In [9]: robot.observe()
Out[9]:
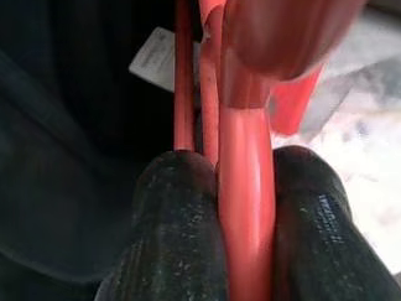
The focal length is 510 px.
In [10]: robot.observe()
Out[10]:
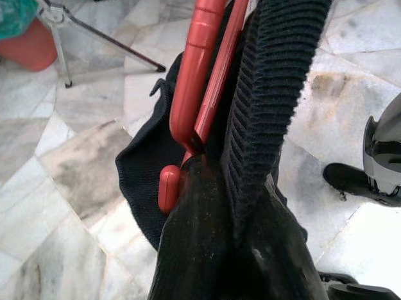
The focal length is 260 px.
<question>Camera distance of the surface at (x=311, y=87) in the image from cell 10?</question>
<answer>768 millimetres</answer>
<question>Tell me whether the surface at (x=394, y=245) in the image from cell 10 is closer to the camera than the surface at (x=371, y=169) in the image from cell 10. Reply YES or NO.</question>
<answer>NO</answer>
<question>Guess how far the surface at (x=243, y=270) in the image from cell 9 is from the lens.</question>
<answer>68 millimetres</answer>
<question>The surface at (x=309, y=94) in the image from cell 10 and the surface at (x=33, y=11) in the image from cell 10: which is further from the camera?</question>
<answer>The surface at (x=33, y=11) in the image from cell 10</answer>
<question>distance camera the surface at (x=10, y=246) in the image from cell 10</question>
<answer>806 millimetres</answer>
